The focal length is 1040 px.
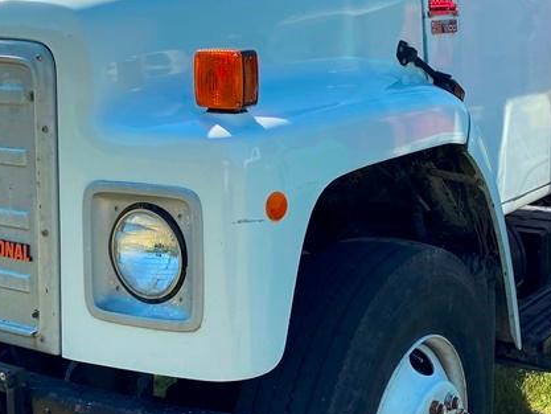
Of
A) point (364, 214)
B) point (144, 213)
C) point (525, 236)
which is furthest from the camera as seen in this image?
point (525, 236)

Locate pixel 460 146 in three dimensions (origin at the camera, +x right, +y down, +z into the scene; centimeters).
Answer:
(54, -18, 300)

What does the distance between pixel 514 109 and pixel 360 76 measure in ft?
3.68

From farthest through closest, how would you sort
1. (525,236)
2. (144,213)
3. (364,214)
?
1. (525,236)
2. (364,214)
3. (144,213)

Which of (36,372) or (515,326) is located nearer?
(36,372)

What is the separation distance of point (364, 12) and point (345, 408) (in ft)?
3.66

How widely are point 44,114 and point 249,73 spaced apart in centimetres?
46

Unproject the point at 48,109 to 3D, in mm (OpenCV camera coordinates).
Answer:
(-498, -215, 2269)

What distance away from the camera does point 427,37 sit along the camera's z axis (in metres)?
3.20

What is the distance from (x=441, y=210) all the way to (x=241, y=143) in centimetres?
129

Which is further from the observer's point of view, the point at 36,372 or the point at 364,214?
the point at 364,214

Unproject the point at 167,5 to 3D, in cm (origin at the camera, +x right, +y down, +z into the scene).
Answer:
(-26, -47, 242)

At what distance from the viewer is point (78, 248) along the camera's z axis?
2283 millimetres

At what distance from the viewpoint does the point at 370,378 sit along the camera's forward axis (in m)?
2.57

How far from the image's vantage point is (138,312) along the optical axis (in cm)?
225

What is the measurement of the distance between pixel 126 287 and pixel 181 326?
0.54 feet

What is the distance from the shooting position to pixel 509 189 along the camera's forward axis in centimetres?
380

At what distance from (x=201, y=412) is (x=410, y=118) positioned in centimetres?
95

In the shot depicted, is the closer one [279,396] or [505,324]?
[279,396]

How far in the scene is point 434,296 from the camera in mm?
2835

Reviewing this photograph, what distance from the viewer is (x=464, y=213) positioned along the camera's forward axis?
3.29 m

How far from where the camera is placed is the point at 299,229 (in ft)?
7.53

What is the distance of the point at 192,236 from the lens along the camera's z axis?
2158 millimetres
